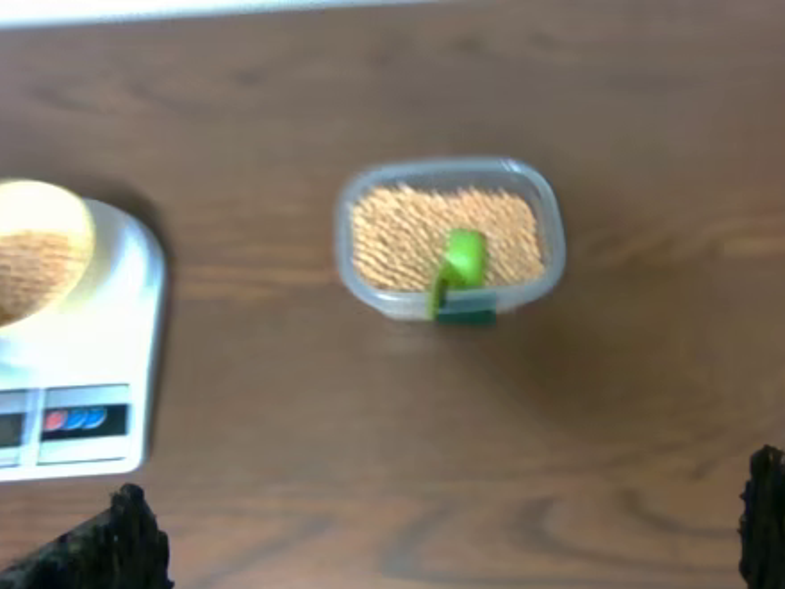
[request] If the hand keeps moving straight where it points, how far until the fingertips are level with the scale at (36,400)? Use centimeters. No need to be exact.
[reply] Approx. 28cm.
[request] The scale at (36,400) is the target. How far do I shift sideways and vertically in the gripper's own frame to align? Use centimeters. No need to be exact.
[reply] Go 29cm left and 16cm down.
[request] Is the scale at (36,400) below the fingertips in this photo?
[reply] No.
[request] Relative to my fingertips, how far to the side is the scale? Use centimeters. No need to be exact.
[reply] Just about 29cm left.
